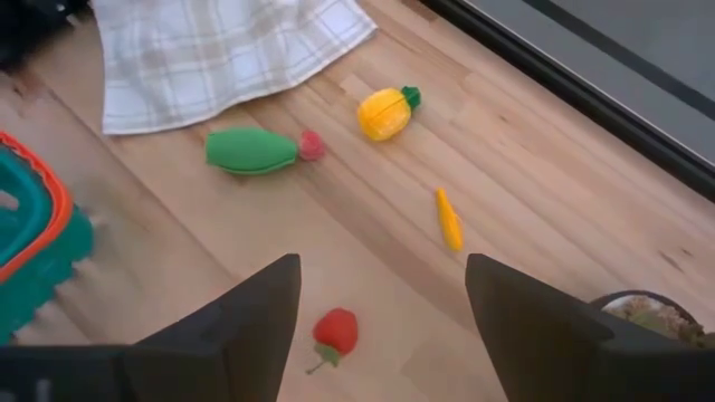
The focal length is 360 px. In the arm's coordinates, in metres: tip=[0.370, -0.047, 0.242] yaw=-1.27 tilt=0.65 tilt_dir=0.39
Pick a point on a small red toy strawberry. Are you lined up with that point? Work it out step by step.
Small red toy strawberry: at (336, 327)
Where the gripper would land, going straight down: (382, 296)
Offset right in the image ≈ -0.041 m
Offset up in the image ≈ -0.028 m
Image right, in the arm's axes = (cos(yaw), sin(yaw)) = (cos(-1.27), sin(-1.27)) = (0.296, -0.955)
Image up, in the arm's axes = (-sin(yaw), cos(yaw)) = (0.955, 0.296)
Move = offset right * image right + offset up * image up = -0.041 * (0.296, -0.955) + (-0.028) * (0.955, 0.296) = (-0.039, 0.031) m
New position = tip + move = (0.370, -0.047) + (-0.039, 0.031) = (0.331, -0.016) m
Distance to move = sqrt((-0.039)^2 + 0.031^2) = 0.050 m
Lined up (within 0.02 m)? 0.050 >= 0.02, so no
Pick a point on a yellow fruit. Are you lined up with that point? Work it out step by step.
Yellow fruit: at (385, 109)
Where the gripper would land, going straight down: (382, 296)
Offset right in the image ≈ 0.007 m
Offset up in the image ≈ 0.181 m
Image right, in the arm's axes = (cos(yaw), sin(yaw)) = (cos(-1.27), sin(-1.27)) = (0.296, -0.955)
Image up, in the arm's axes = (-sin(yaw), cos(yaw)) = (0.955, 0.296)
Move = offset right * image right + offset up * image up = 0.007 * (0.296, -0.955) + 0.181 * (0.955, 0.296) = (0.175, 0.047) m
New position = tip + move = (0.370, -0.047) + (0.175, 0.047) = (0.545, 0.000) m
Distance to move = sqrt(0.175^2 + 0.047^2) = 0.181 m
Lined up (within 0.02 m)? 0.181 >= 0.02, so no
